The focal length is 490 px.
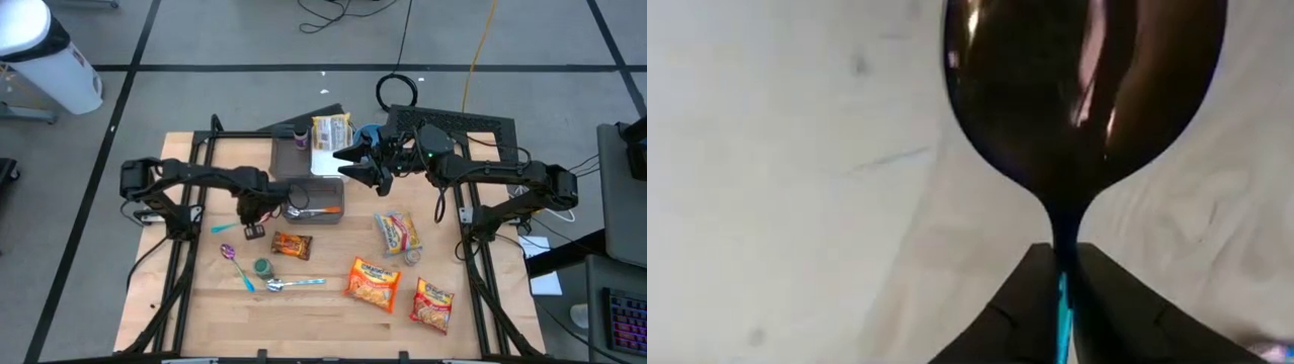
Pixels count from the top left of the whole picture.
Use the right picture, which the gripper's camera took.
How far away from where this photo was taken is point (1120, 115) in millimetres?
97

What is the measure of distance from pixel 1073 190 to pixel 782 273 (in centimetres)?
11.8

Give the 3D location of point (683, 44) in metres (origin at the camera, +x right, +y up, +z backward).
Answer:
(-0.071, 0.034, -0.126)

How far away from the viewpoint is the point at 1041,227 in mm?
157

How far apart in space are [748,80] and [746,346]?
0.390 ft

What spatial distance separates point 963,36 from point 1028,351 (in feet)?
0.206

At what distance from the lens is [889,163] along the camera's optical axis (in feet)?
0.474

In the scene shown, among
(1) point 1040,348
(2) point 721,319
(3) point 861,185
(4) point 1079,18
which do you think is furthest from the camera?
(2) point 721,319

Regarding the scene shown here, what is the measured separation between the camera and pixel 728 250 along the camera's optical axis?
0.555 ft

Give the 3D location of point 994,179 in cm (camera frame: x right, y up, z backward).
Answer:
(0.7, 0.1, -14.6)

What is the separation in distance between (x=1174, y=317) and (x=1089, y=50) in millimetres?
53

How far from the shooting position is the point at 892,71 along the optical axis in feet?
0.417

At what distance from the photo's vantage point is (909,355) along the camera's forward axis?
0.200 metres

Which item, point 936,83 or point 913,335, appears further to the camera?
point 913,335

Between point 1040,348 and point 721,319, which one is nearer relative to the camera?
point 1040,348

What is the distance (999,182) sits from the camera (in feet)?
0.482

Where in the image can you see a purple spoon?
[1087,43]

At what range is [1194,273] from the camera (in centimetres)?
16.6
